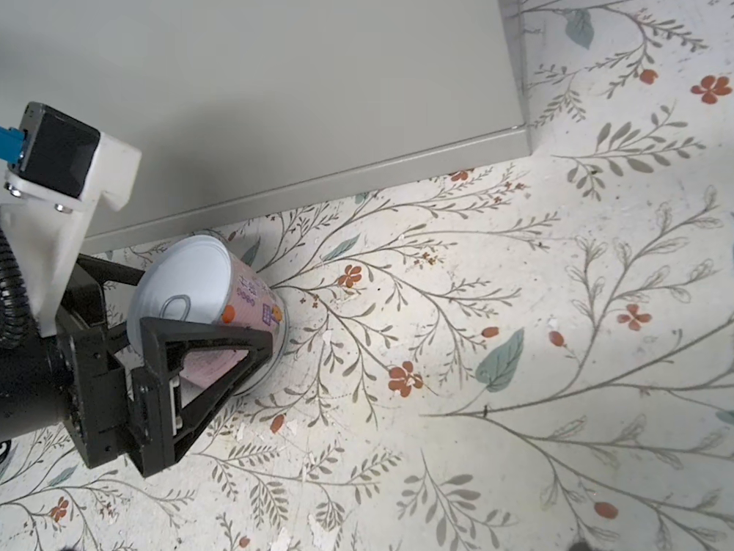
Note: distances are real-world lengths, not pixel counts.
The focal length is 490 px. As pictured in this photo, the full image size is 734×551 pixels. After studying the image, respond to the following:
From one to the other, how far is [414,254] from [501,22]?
0.391 ft

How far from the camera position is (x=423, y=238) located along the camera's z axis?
0.981ft

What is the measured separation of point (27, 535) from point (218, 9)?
0.342 metres

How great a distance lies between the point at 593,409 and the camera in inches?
8.62

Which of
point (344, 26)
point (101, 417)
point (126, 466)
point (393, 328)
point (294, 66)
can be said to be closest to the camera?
point (101, 417)

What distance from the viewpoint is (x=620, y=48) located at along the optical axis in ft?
0.995

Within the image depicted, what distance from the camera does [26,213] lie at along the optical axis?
20.8cm

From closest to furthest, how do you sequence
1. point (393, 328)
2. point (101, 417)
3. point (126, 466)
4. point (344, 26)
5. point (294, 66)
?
point (101, 417) → point (344, 26) → point (294, 66) → point (393, 328) → point (126, 466)

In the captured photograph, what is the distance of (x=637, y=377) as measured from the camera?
21.8 cm

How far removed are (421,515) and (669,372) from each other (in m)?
0.121

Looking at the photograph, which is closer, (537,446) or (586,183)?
(537,446)

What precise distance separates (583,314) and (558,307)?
0.037ft

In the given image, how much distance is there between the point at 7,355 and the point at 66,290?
0.136 feet

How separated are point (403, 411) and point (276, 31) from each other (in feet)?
0.612

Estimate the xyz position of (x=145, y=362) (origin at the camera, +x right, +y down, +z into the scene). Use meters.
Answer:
(-0.100, 0.037, 0.213)

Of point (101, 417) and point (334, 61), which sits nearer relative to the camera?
point (101, 417)

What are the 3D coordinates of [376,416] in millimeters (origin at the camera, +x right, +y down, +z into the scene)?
(4, 70, 258)

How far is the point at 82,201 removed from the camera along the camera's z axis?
216mm

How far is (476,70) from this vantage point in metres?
0.251

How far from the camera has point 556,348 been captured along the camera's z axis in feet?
0.779

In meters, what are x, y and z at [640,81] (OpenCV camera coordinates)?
(0.148, -0.099, 0.287)

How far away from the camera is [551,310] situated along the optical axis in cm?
24.7

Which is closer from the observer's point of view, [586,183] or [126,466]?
[586,183]
